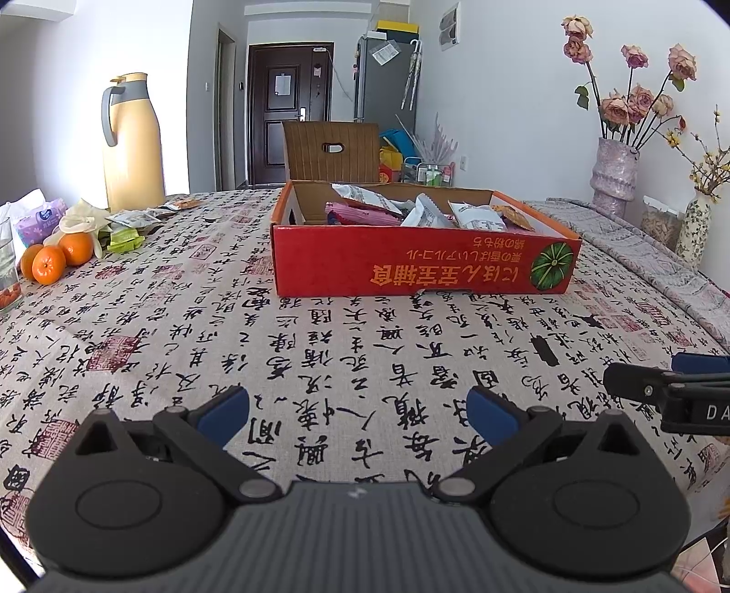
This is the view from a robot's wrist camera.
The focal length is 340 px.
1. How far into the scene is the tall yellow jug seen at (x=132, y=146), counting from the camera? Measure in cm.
The camera is 52.1 cm from the tall yellow jug seen at (x=132, y=146).
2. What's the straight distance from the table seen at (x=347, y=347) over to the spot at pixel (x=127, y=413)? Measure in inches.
Somewhere around 6.4 in.
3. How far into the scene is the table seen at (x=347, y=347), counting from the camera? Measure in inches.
The depth is 9.9 in.
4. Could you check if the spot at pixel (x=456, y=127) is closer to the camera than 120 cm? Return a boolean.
False
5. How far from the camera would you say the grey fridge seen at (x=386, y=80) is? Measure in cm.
The depth is 262.9 cm.
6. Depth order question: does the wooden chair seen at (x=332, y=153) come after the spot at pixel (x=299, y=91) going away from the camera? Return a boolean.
False
